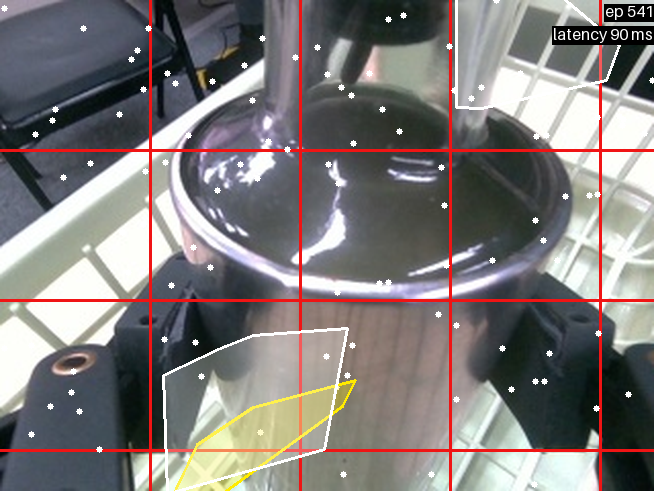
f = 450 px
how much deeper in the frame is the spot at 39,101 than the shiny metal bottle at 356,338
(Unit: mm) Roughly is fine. It's 754 mm deeper.
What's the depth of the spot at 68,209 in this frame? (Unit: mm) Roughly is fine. Close to 152 mm.
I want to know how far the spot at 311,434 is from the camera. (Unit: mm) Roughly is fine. Estimated at 72 mm.
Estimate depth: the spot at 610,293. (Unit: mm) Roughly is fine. Maybe 269 mm.
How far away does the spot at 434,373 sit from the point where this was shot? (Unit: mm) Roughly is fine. It's roughly 62 mm from the lens.
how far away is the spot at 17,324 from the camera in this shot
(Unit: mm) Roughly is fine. Close to 286 mm.
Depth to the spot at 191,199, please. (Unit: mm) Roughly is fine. 60 mm.
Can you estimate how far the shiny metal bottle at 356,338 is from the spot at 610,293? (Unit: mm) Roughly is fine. Somewhere around 268 mm.
